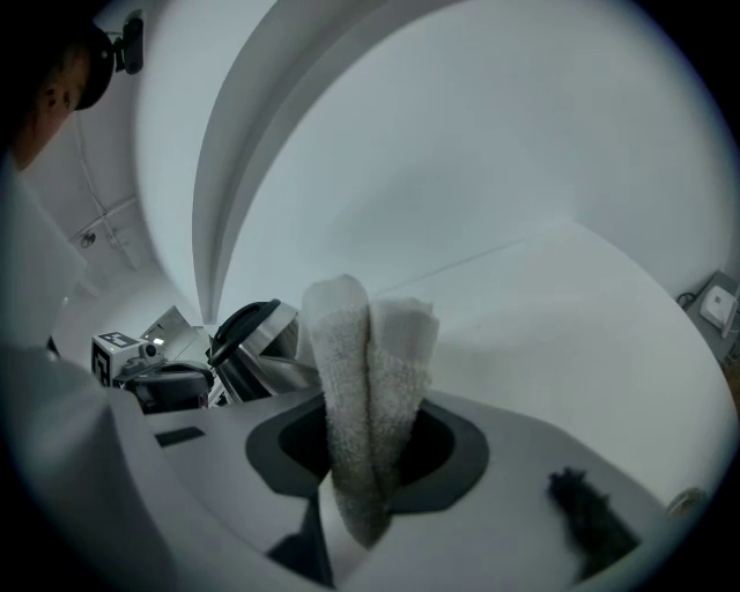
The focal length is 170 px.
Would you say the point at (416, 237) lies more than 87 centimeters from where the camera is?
Nope
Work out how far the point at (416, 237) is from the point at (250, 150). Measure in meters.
Approx. 0.594 meters
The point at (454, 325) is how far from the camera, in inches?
Approx. 10.9 inches
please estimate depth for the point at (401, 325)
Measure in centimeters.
Approx. 7.5 centimeters
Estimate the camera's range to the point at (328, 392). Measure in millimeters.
Approx. 69 millimeters
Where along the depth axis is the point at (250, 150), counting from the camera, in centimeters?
Approx. 39.9 centimeters
